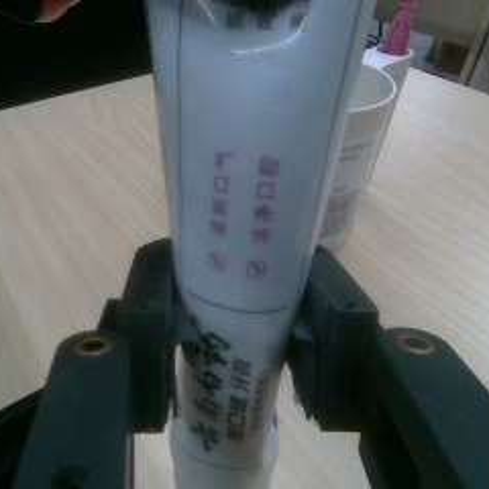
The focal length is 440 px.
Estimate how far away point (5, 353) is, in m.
0.22
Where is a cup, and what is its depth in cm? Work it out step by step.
Location: (355, 170)
Edge pixels: (335, 247), (380, 71)
Size in pixels = sqrt((380 - 335)**2 + (247 - 71)**2) = 182 px
Real size ~ 9.8 cm
Distance from the camera = focal length * real size / size in pixels = 440 * 9.8 / 182 = 23.7 cm
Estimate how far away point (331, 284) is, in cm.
7.6
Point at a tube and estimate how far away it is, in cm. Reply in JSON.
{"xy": [257, 60], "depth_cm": 4.7}
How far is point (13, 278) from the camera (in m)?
0.26
